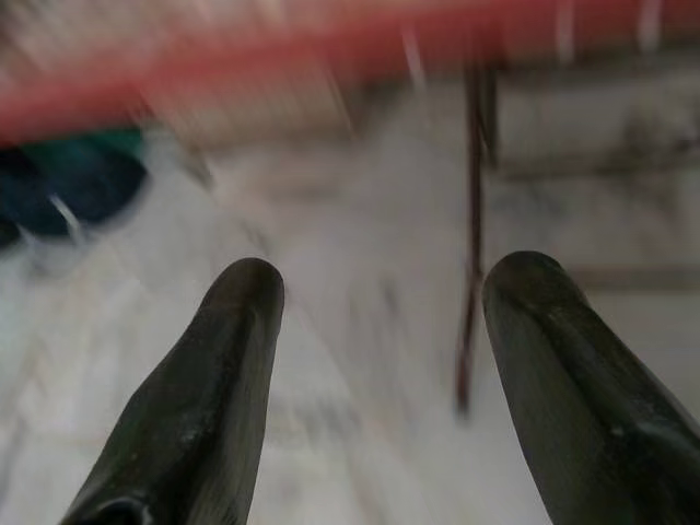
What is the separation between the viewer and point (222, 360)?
66 millimetres

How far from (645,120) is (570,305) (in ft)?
3.262

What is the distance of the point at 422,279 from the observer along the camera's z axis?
85.0 cm

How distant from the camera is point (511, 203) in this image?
0.875 meters

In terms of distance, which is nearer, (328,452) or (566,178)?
(328,452)

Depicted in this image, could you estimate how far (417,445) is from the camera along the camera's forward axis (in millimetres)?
744

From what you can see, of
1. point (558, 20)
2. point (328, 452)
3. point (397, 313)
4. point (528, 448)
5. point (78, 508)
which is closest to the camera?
point (78, 508)

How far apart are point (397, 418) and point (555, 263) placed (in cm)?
74.1

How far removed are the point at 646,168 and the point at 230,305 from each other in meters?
0.979

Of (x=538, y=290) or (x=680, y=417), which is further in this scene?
(x=538, y=290)

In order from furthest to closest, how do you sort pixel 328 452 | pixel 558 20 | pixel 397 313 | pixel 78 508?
pixel 397 313
pixel 328 452
pixel 558 20
pixel 78 508

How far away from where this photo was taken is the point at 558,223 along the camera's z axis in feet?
2.746

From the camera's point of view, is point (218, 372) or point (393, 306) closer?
point (218, 372)

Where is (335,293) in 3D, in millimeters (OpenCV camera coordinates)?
(-35, 66, 874)

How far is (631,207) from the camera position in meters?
0.823

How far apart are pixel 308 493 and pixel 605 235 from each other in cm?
69.7

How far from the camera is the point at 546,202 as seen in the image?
33.92 inches

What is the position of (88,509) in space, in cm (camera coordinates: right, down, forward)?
(-3.1, 3.0, 5.2)

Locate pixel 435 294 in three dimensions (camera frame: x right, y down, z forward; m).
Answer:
(0.155, 0.065, 0.838)

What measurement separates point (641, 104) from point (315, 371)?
2.729 ft

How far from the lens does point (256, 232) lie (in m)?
1.026

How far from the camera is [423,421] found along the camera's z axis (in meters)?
0.764
